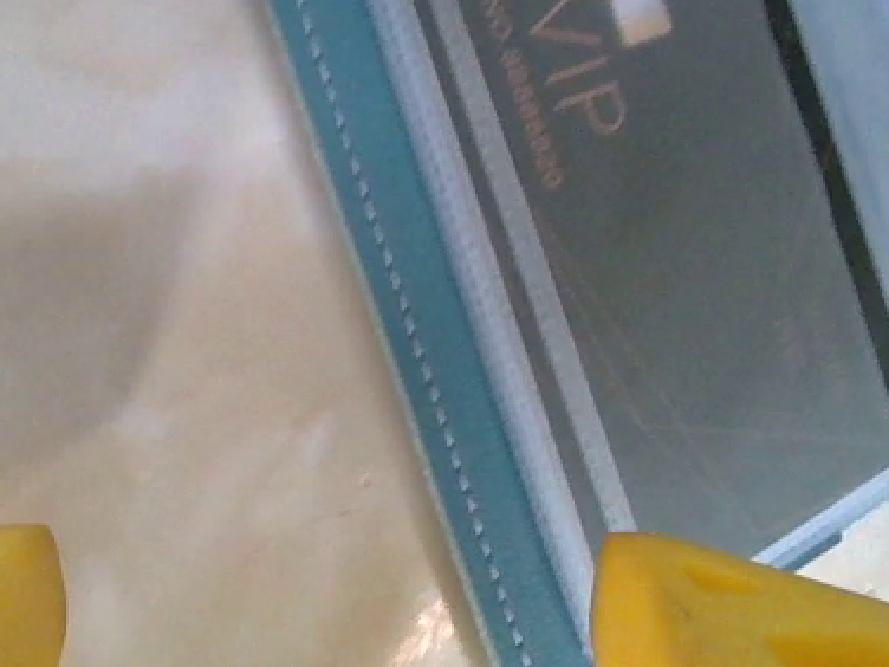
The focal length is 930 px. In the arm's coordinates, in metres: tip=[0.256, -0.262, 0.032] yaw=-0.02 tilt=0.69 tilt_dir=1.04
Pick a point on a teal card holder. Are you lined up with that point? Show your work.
Teal card holder: pixel (377, 280)
Where the gripper would land if it went straight down: (268, 542)
Gap right in the image ~ 0.011 m
Gap up in the image ~ 0.032 m
Image right, in the arm's axes = (cos(yaw), sin(yaw)) = (cos(-0.02), sin(-0.02)) = (1.000, -0.020)
Image up, in the arm's axes = (-sin(yaw), cos(yaw)) = (0.020, 1.000)
Move = gap right * image right + gap up * image up = 0.011 * (1.000, -0.020) + 0.032 * (0.020, 1.000) = (0.012, 0.032) m
Goal = tip + move = (0.256, -0.262) + (0.012, 0.032) = (0.268, -0.230) m
Distance to move = sqrt(0.012**2 + 0.032**2) = 0.034 m
Lined up (within 0.02 m)? 0.034 >= 0.02, so no
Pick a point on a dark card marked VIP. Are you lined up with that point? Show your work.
Dark card marked VIP: pixel (691, 230)
Where the gripper would land if it went straight down: (268, 542)
Gap right in the image ~ 0.054 m
Gap up in the image ~ 0.040 m
Image right, in the arm's axes = (cos(yaw), sin(yaw)) = (cos(-0.02), sin(-0.02)) = (1.000, -0.020)
Image up, in the arm's axes = (-sin(yaw), cos(yaw)) = (0.020, 1.000)
Move = gap right * image right + gap up * image up = 0.054 * (1.000, -0.020) + 0.040 * (0.020, 1.000) = (0.055, 0.039) m
Goal = tip + move = (0.256, -0.262) + (0.055, 0.039) = (0.311, -0.223) m
Distance to move = sqrt(0.055**2 + 0.039**2) = 0.067 m
Lined up (within 0.02 m)? 0.067 >= 0.02, so no
